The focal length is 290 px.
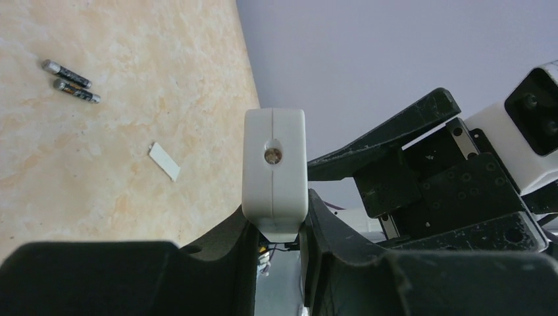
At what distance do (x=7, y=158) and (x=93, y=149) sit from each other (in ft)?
0.246

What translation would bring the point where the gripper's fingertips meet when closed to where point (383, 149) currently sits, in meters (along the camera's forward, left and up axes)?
(0.053, -0.071, 0.026)

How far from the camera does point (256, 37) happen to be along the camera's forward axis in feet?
2.719

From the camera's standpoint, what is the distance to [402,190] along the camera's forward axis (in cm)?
20.8

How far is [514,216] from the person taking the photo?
0.153 m

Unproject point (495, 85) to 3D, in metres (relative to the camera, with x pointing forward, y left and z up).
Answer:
(0.734, -0.554, 0.188)

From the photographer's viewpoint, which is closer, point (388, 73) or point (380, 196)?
point (380, 196)

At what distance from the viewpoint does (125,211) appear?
326 mm

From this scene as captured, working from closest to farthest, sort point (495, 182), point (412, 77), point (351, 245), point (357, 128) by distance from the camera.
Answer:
point (351, 245)
point (495, 182)
point (412, 77)
point (357, 128)

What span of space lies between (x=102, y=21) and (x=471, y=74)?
817mm

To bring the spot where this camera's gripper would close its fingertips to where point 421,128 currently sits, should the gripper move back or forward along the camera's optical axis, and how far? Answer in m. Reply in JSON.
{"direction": "forward", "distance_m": 0.038}

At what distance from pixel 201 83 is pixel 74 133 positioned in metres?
0.280

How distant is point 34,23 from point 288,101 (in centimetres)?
65.8

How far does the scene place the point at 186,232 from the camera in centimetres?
42.6

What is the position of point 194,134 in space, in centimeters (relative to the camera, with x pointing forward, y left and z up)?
(48.2, 15.1, 4.0)

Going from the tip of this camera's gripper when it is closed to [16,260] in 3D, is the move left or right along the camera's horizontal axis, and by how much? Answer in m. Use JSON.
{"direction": "left", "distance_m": 0.030}

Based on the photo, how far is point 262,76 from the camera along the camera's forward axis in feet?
2.817

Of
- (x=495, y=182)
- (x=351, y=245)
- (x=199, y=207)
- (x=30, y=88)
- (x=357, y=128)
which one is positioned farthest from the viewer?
(x=357, y=128)

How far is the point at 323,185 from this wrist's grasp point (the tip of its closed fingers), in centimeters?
79.6

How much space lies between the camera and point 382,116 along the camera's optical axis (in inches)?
32.28

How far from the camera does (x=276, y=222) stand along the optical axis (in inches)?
3.82

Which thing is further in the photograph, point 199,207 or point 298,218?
point 199,207

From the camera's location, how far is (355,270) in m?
0.052

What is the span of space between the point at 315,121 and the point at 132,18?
58.0 cm

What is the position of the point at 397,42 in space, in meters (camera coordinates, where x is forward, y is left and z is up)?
(0.754, -0.303, 0.308)

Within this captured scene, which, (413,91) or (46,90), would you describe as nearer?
(46,90)

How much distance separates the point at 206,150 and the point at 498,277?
20.00 inches
